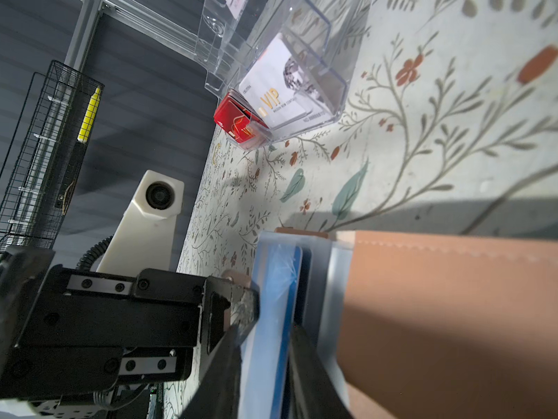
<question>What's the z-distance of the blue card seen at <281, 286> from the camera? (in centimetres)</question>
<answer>approx. 11.3 centimetres</answer>
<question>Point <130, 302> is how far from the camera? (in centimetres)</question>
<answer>approx. 15.8 centimetres</answer>
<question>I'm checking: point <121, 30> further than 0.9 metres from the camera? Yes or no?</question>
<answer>no</answer>
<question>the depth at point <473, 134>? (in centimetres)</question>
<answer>approx. 8.2 centimetres</answer>
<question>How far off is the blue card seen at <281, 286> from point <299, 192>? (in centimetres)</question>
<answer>approx. 7.6 centimetres</answer>
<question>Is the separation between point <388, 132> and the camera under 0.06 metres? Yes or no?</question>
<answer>no</answer>
